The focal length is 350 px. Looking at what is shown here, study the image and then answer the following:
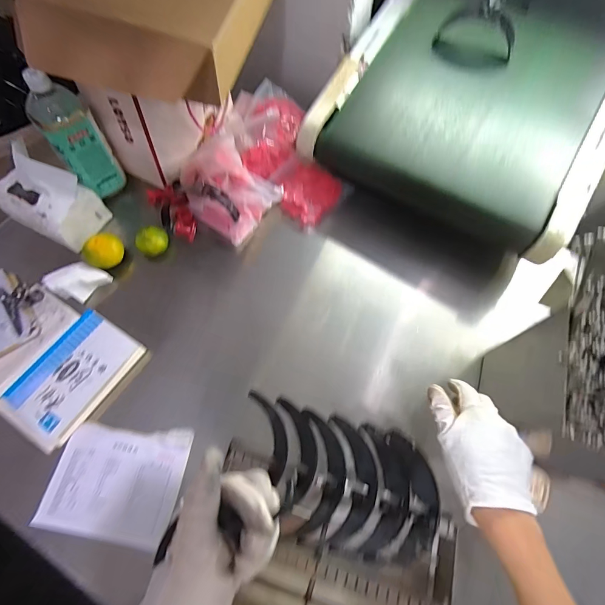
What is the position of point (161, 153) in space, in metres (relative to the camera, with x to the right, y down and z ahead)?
(-0.256, -0.270, 0.628)

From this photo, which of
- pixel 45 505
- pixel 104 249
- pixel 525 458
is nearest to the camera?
pixel 525 458

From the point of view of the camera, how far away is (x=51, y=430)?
0.483 metres

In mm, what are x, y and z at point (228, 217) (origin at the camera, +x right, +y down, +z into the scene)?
(-137, -157, 640)

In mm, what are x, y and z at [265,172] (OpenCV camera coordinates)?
(-74, -258, 684)

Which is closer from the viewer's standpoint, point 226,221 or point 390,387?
point 390,387

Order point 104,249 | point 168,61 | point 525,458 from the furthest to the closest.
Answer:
1. point 104,249
2. point 168,61
3. point 525,458

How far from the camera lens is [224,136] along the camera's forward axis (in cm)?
66.8

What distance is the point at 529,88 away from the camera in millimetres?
632

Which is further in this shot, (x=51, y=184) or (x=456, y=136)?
(x=456, y=136)

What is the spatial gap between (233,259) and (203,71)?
0.296 metres

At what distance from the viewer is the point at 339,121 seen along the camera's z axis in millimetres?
635

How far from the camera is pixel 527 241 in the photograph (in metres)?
0.565

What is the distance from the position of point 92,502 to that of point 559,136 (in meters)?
0.929

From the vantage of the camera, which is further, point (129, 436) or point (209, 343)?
point (209, 343)

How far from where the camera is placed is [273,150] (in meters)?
0.698

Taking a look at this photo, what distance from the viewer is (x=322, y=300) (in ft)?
2.030

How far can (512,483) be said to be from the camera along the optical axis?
1.030ft

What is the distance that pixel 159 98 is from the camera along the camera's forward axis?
0.554 meters

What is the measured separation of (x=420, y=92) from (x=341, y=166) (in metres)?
0.200

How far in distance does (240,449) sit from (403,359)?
11.74 inches

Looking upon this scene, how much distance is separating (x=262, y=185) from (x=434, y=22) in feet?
1.507

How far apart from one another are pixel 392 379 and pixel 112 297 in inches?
19.89
